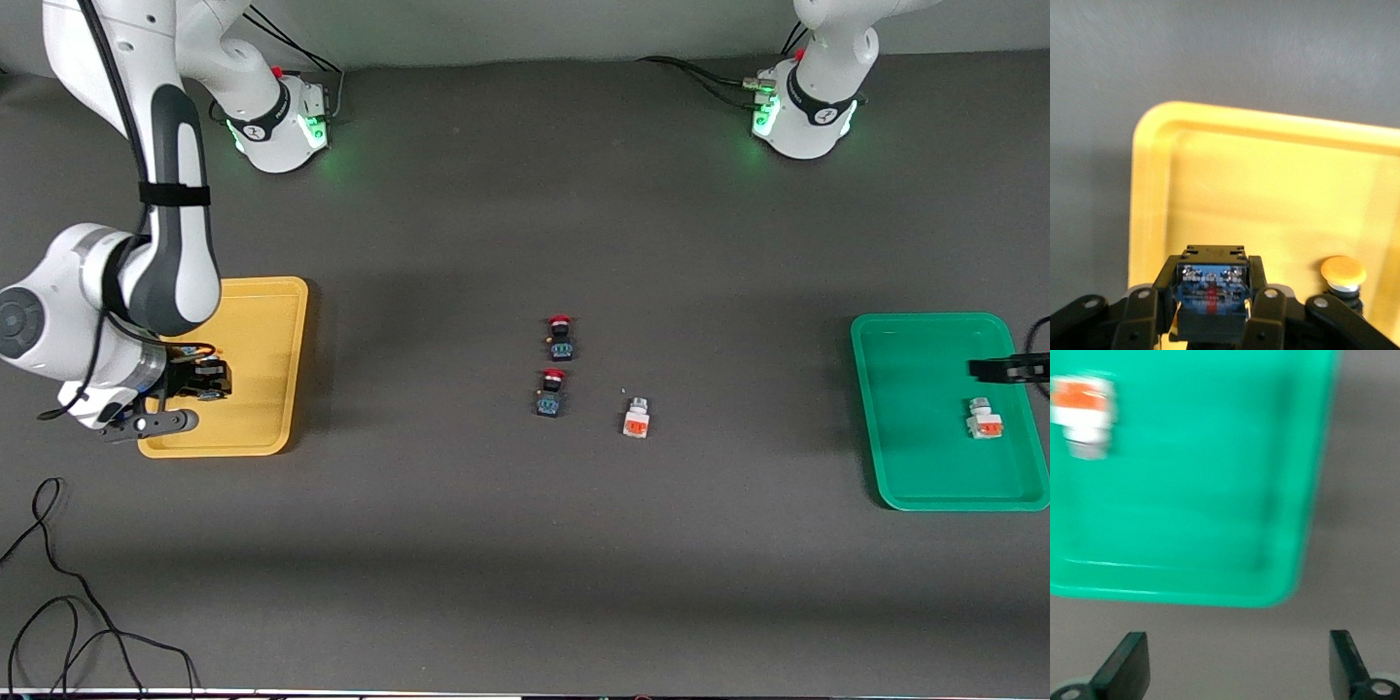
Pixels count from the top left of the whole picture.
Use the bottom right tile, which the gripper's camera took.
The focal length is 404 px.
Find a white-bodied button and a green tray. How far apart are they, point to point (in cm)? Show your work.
White-bodied button: at (1081, 415), depth ≈ 31.6 cm
Green tray: at (1314, 415), depth ≈ 32.4 cm
Gap across the image ≈ 18.4 cm
Depth gap = 32.4 − 31.6 = 0.8 cm
Straight-line distance = √(gap across the image² + depth gap²) = √(18.4² + 0.8²) = 18.4 cm
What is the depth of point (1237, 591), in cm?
41.8
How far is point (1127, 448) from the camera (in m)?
0.360
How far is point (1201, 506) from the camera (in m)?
0.390
